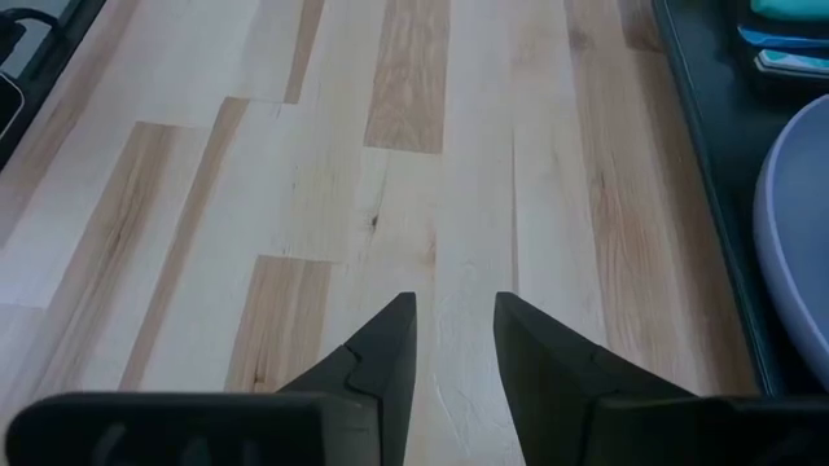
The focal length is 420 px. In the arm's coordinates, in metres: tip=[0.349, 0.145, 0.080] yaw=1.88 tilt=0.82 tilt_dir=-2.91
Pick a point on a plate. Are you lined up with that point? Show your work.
Plate: at (797, 233)
Spot straight below the gripper: (422, 365)
Error right in the picture ~ 0.207 m
Error up in the picture ~ 0.072 m
Picture right, in the arm's axes = (cos(yaw), sin(yaw)) = (cos(1.88), sin(1.88)) = (-0.304, 0.953)
Picture up, in the arm's axes = (-sin(yaw), cos(yaw)) = (-0.953, -0.304)
Move = error right * picture right + error up * picture up = 0.207 * (-0.304, 0.953) + 0.072 * (-0.953, -0.304) = (-0.132, 0.175) m
Target = tip + move = (0.349, 0.145) + (-0.132, 0.175) = (0.217, 0.320) m
Length of the move = sqrt((-0.132)**2 + 0.175**2) = 0.219 m
Lined up (within 0.02 m)? 0.219 >= 0.02, so no
